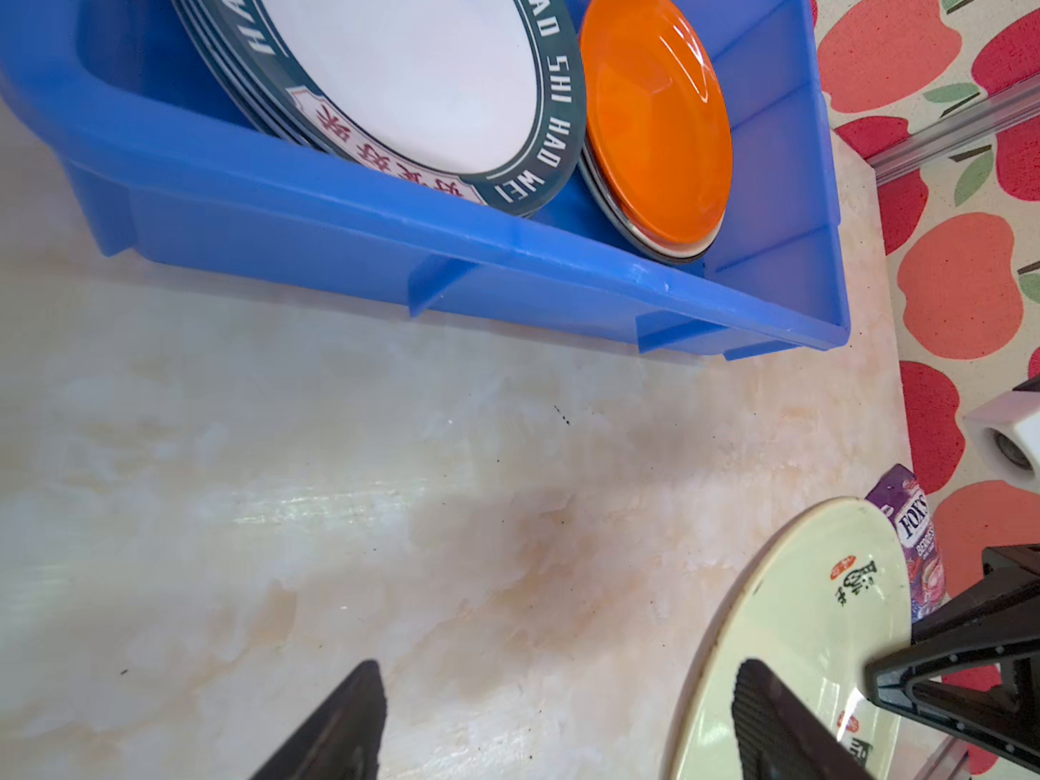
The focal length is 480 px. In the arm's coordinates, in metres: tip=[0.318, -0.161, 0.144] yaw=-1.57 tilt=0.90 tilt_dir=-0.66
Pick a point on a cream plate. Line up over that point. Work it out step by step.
Cream plate: pixel (813, 611)
Spot straight below the gripper: (358, 598)
Error right in the image ~ 0.122 m
Error up in the image ~ -0.002 m
Image right, in the arm's axes = (cos(yaw), sin(yaw)) = (cos(-1.57), sin(-1.57)) = (0.001, -1.000)
Image up, in the arm's axes = (-sin(yaw), cos(yaw)) = (1.000, 0.001)
Move = error right * image right + error up * image up = 0.122 * (0.001, -1.000) + (-0.002) * (1.000, 0.001) = (-0.002, -0.122) m
Goal = tip + move = (0.318, -0.161) + (-0.002, -0.122) = (0.316, -0.283) m
Distance to move = sqrt((-0.002)**2 + (-0.122)**2) = 0.122 m
Lined up already (within 0.02 m)? 0.122 >= 0.02, so no
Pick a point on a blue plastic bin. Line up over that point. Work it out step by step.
Blue plastic bin: pixel (197, 191)
Spot straight below the gripper: (358, 598)
Error right in the image ~ -0.067 m
Error up in the image ~ 0.095 m
Image right, in the arm's axes = (cos(yaw), sin(yaw)) = (cos(-1.57), sin(-1.57)) = (0.001, -1.000)
Image up, in the arm's axes = (-sin(yaw), cos(yaw)) = (1.000, 0.001)
Move = error right * image right + error up * image up = -0.067 * (0.001, -1.000) + 0.095 * (1.000, 0.001) = (0.095, 0.067) m
Goal = tip + move = (0.318, -0.161) + (0.095, 0.067) = (0.413, -0.094) m
Distance to move = sqrt(0.095**2 + 0.067**2) = 0.116 m
Lined up already (within 0.02 m)? 0.116 >= 0.02, so no
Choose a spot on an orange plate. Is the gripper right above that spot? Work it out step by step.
Orange plate: pixel (656, 104)
Spot straight below the gripper: (358, 598)
Error right in the image ~ 0.166 m
Error up in the image ~ 0.290 m
Image right, in the arm's axes = (cos(yaw), sin(yaw)) = (cos(-1.57), sin(-1.57)) = (0.001, -1.000)
Image up, in the arm's axes = (-sin(yaw), cos(yaw)) = (1.000, 0.001)
Move = error right * image right + error up * image up = 0.166 * (0.001, -1.000) + 0.290 * (1.000, 0.001) = (0.290, -0.166) m
Goal = tip + move = (0.318, -0.161) + (0.290, -0.166) = (0.608, -0.327) m
Distance to move = sqrt(0.290**2 + (-0.166)**2) = 0.334 m
Lined up (within 0.02 m)? 0.334 >= 0.02, so no
